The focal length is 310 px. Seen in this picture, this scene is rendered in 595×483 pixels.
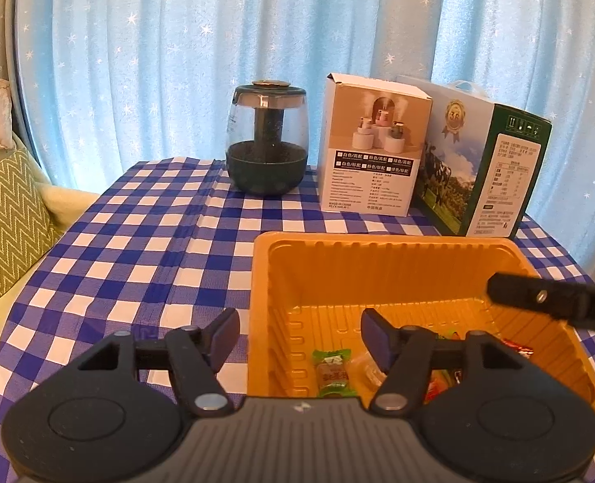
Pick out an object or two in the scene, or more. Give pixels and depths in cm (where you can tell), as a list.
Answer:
- orange plastic tray (384, 242): 26.1 cm
- green-wrapped candy (332, 372): 21.3 cm
- white box (372, 148): 38.9 cm
- dark glass jar (267, 144)
- green carton (483, 160): 31.4 cm
- zigzag cushion (9, 222)

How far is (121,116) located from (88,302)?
70.7 centimetres

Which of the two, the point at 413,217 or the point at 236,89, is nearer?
the point at 236,89

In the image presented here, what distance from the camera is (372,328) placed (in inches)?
4.58

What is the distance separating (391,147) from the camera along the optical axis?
1.271ft

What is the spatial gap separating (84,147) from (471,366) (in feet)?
3.807

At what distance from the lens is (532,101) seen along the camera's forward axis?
1.776ft

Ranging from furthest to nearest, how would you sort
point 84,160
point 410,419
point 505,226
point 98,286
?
point 84,160 > point 505,226 > point 98,286 > point 410,419

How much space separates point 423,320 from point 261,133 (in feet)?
1.085

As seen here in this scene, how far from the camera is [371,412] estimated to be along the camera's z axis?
0.188 feet

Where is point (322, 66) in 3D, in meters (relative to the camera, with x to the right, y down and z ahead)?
(0.058, -0.412, 0.640)

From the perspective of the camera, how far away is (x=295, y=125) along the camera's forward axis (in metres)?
0.437

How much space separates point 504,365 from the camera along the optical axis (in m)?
0.069

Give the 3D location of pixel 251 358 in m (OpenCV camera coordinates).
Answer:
(-0.026, 0.067, 0.166)

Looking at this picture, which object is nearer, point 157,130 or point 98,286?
point 98,286

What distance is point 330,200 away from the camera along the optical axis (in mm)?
434

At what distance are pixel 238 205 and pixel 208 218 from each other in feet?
0.178

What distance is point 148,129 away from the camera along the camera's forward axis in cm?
76.2
